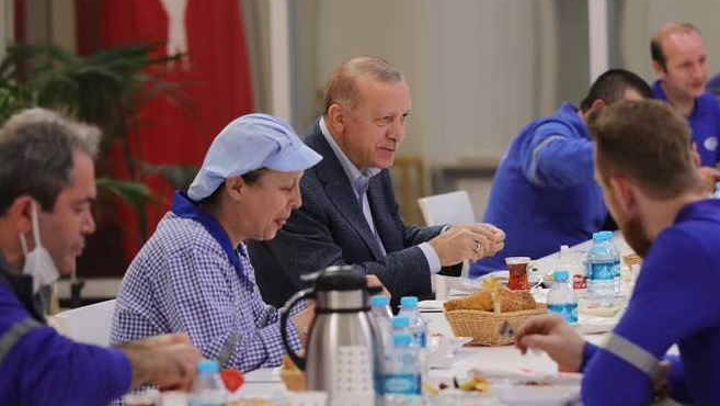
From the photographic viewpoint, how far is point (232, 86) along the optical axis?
1741 centimetres

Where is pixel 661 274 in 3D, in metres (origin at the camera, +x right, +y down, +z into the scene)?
(0.47, 0.11, 5.24)

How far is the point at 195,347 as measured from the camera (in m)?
6.17

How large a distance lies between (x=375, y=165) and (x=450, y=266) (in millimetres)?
566

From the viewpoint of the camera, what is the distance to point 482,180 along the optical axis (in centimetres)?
1698

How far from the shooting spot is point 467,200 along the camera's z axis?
11.9 metres

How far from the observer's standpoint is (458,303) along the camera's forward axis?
7306 mm

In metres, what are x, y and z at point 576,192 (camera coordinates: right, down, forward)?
(0.74, -0.04, 11.45)

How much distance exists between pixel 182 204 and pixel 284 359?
406mm

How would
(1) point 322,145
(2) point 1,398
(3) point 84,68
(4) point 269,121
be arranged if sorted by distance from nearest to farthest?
(2) point 1,398
(4) point 269,121
(1) point 322,145
(3) point 84,68

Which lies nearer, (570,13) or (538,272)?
(538,272)

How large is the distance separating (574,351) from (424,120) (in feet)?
36.9

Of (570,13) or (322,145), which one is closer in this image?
(322,145)

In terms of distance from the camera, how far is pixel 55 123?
5.51 m

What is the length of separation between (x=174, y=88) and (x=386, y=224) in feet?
26.3

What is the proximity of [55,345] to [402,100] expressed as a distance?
376 centimetres

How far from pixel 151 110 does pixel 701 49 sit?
4179 millimetres

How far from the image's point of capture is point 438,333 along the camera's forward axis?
7.39m

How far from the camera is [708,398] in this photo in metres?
5.37

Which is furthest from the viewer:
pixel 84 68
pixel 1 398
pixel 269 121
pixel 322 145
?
pixel 84 68

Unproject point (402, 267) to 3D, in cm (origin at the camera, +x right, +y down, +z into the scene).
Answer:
(11, 16, 867)

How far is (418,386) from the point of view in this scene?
18.3 ft

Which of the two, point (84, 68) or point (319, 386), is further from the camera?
point (84, 68)
